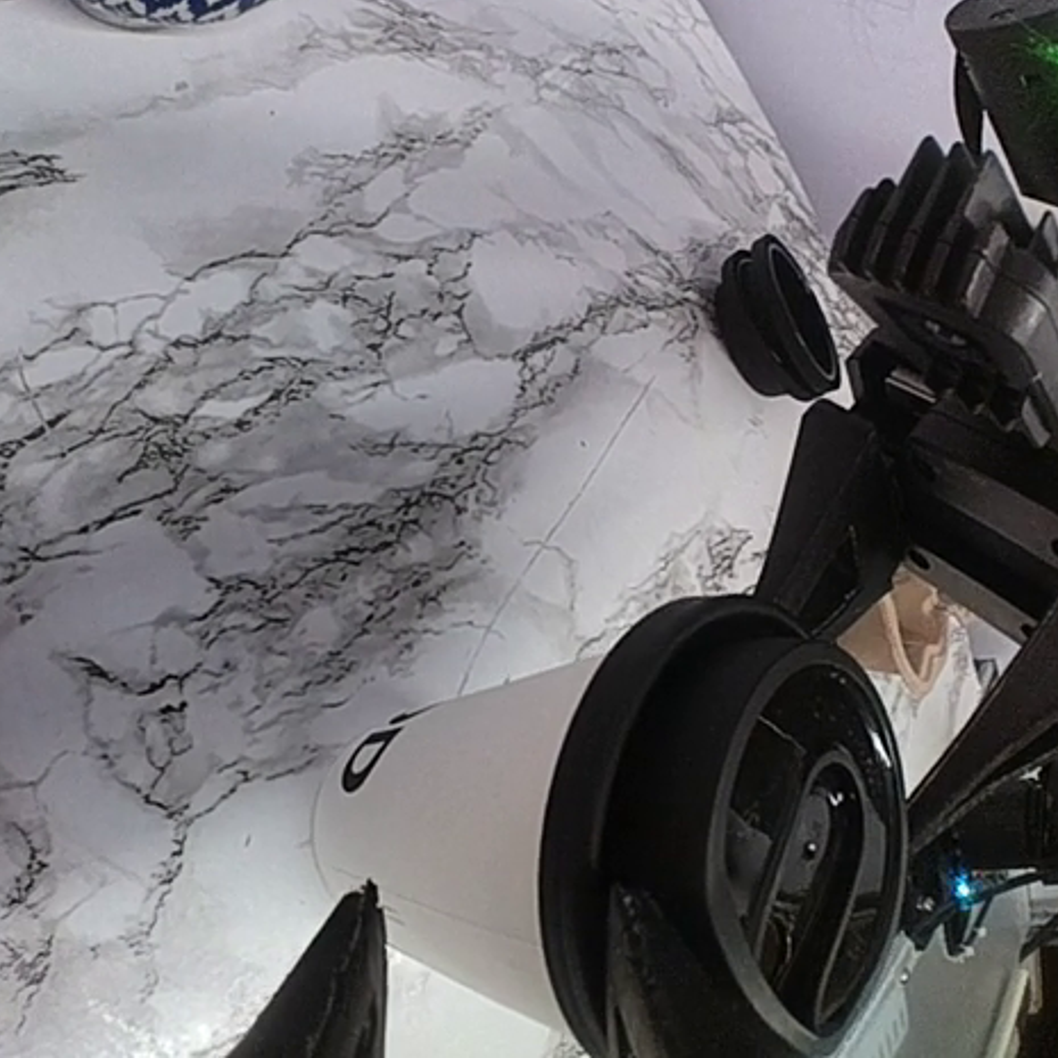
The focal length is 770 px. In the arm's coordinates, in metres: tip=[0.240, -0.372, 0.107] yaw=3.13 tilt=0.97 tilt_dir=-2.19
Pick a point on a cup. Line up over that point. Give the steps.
Cup: pixel (708, 767)
Where the gripper would land: (231, 851)
Offset right in the image ≈ 0.022 m
Offset up in the image ≈ 0.021 m
Image right, in the arm's axes = (cos(yaw), sin(yaw)) = (cos(3.13), sin(3.13)) = (-1.000, 0.012)
Image up, in the arm's axes = (-sin(yaw), cos(yaw)) = (-0.012, -1.000)
Move = offset right × image right + offset up × image up = 0.022 × (-1.000, 0.012) + 0.021 × (-0.012, -1.000) = (-0.022, -0.021) m
Goal = tip + move = (0.240, -0.372) + (-0.022, -0.021) = (0.218, -0.393) m
Length of the move = √((-0.022)² + (-0.021)²) = 0.030 m
Already lined up (within 0.02 m)? 0.030 ≥ 0.02, so no
